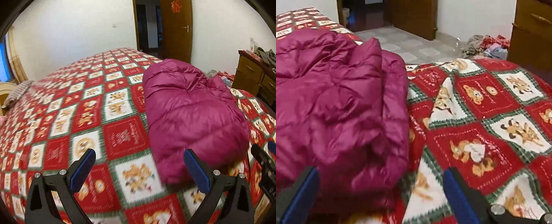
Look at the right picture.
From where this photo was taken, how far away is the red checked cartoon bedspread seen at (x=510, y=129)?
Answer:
25.6 centimetres.
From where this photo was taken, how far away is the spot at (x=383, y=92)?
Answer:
21.4 centimetres.
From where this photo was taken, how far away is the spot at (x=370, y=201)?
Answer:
15.0 centimetres.
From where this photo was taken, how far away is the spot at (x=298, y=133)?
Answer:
13.0 centimetres.
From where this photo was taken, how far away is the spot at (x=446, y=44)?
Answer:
219.7 centimetres.
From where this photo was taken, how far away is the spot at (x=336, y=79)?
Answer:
19.5 centimetres.
